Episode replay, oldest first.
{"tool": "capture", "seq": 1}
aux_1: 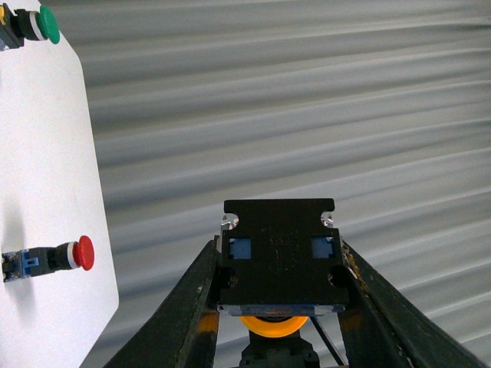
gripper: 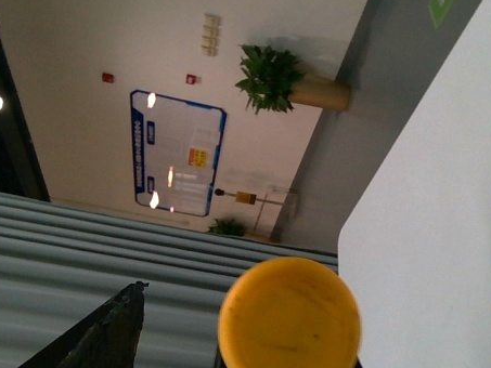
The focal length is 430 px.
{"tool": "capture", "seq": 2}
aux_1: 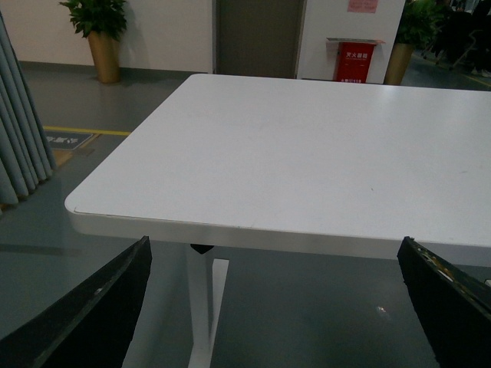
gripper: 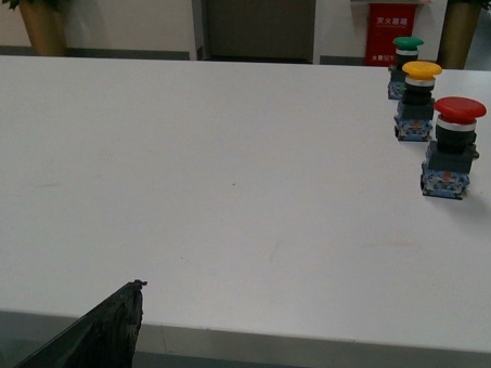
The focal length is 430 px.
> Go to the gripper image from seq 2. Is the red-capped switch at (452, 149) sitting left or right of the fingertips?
Right.
